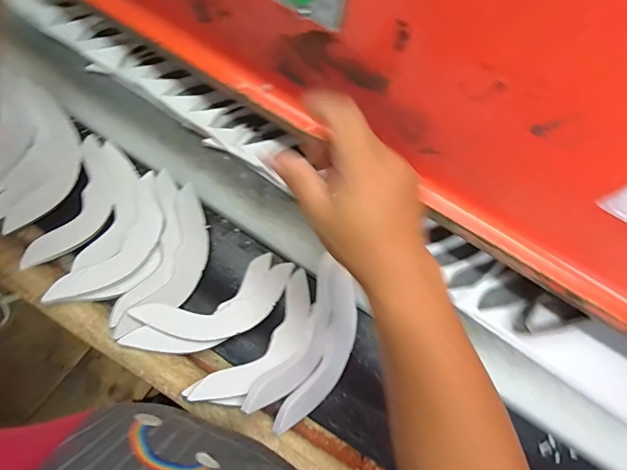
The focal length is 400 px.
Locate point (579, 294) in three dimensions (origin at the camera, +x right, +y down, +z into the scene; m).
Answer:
(0.268, 0.060, 0.408)

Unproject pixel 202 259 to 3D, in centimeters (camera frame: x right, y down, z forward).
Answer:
(-13.5, 3.0, 49.1)

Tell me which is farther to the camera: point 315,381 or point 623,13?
point 315,381

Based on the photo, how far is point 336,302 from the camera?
468 mm

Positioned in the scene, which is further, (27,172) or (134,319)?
(27,172)

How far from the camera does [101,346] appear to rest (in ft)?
1.41

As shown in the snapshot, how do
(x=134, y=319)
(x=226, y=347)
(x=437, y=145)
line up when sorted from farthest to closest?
1. (x=226, y=347)
2. (x=134, y=319)
3. (x=437, y=145)

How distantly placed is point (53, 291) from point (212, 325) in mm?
166

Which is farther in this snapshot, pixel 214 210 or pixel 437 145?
pixel 214 210

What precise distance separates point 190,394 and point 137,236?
0.20 metres

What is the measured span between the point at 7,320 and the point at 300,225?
1.21 metres

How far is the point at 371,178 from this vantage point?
263 millimetres

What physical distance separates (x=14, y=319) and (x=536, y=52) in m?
1.50

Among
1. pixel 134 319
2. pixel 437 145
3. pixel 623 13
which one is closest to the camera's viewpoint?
pixel 623 13

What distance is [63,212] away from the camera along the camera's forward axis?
0.50 m

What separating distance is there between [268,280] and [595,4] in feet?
1.28

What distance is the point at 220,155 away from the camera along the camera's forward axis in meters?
0.52

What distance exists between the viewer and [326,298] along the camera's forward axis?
0.47 m

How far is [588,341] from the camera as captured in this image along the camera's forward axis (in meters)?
0.46

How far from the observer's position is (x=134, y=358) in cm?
42.7

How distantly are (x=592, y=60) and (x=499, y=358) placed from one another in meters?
0.35

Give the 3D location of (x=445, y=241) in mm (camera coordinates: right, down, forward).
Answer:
(162, 7, 497)

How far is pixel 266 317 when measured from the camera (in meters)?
0.48
